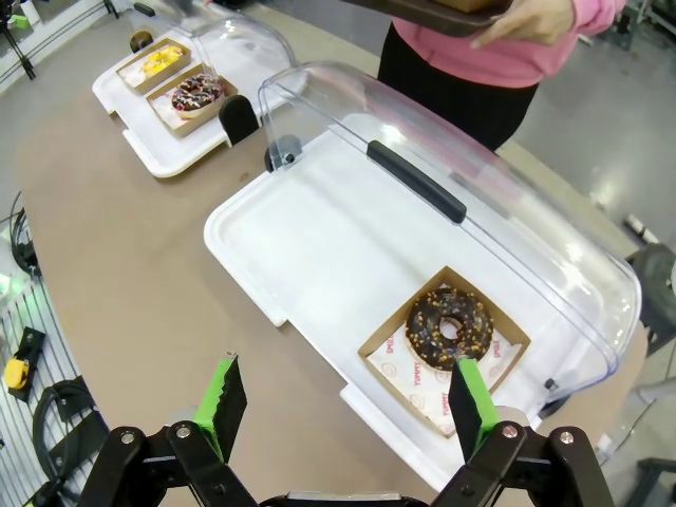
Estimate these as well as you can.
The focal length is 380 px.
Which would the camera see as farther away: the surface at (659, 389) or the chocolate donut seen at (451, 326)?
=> surface at (659, 389)
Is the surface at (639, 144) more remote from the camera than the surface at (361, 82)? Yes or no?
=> Yes
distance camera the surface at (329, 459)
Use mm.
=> 366
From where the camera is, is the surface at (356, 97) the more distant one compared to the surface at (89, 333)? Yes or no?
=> No
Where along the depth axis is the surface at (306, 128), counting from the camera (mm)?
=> 466
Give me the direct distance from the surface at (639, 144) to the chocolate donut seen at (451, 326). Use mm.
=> 2270
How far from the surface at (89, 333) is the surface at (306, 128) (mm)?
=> 405
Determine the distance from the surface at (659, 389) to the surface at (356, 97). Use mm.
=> 1601
